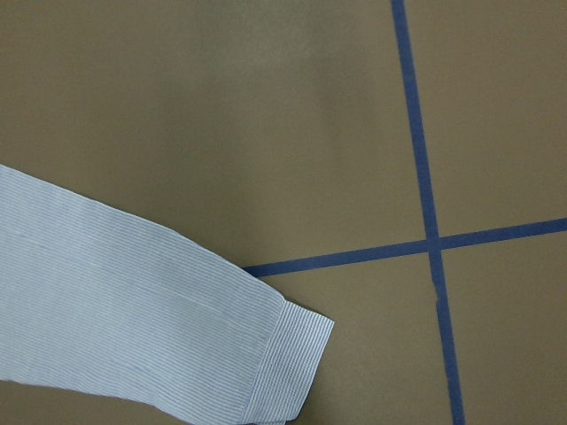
(1) Give the depth of the point at (x=493, y=191) relative to the camera. In inches, please. Return JSON.
Solution: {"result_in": 12.5}
(2) Distance of the point at (x=317, y=316) from the lens? In inches, please. Return JSON.
Solution: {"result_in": 12.8}
(3) For this image, determine the depth of the point at (x=126, y=139). In inches, please. Return JSON.
Solution: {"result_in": 12.9}
(4) Say the depth of the point at (x=226, y=135). In inches, please. Return JSON.
Solution: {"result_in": 12.7}
(5) What distance is the point at (x=358, y=39) from the camera at? In inches, please. Return JSON.
Solution: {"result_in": 12.4}
(6) Along the viewing direction, how far away is the point at (x=503, y=330)? In inches, please. Return JSON.
Solution: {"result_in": 12.7}
(7) How far from the camera would you say the point at (x=437, y=282) is? In inches, please. Return JSON.
Solution: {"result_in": 12.7}
(8) Measure the point at (x=226, y=135) to the point at (x=493, y=191), straight line. In inches, please. Return JSON.
Solution: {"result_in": 8.3}
